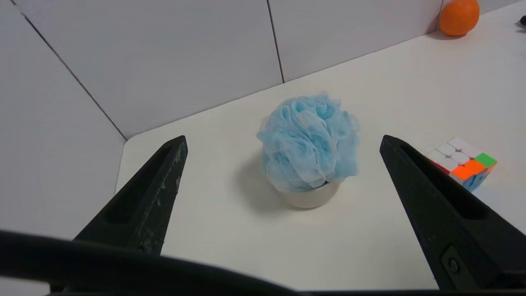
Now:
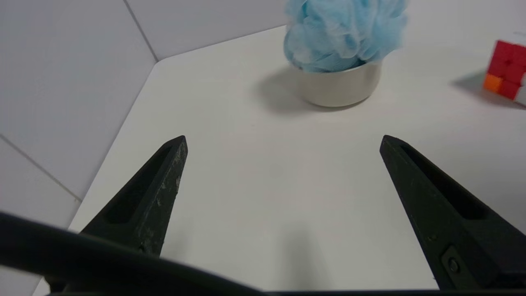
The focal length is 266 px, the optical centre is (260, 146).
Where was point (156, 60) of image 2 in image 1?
[124, 139]
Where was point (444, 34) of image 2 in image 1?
[384, 117]
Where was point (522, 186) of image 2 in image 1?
hidden
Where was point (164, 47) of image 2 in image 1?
[131, 125]
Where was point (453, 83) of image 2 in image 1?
hidden
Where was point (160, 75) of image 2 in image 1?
[133, 161]
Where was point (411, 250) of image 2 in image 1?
out of view
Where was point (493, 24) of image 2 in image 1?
[418, 108]
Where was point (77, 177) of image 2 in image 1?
out of view
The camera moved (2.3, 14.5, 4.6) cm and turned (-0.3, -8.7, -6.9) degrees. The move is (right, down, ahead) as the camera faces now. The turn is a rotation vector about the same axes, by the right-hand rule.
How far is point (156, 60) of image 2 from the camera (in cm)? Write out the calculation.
In image 1: (124, 139)
Lens distortion: small
With the camera's turn undone = (124, 139) rotated by (0.3, 8.7, 6.9) degrees = (173, 125)
Disparity in y = 125 - 60 = 65 px
Pixels from centre = 125 - 146 = -21 px
Depth = (focal length · move down - pixels from centre · move ahead) / disparity = (266 · 14.5 - (-21) · 4.6) / 65 = (3857 - (-96.6)) / 65 = 3953.6 / 65 = 60.8 cm
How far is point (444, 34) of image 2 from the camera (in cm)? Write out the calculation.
In image 1: (384, 117)
Lens distortion: small
With the camera's turn undone = (384, 117) rotated by (0.3, 8.7, 6.9) degrees = (440, 132)
Disparity in y = 132 - 34 = 98 px
Pixels from centre = 132 - 146 = -14 px
Depth = (focal length · move down - pixels from centre · move ahead) / disparity = (266 · 14.5 - (-14) · 4.6) / 98 = (3857 - (-64.4)) / 98 = 3921.4 / 98 = 40.0 cm
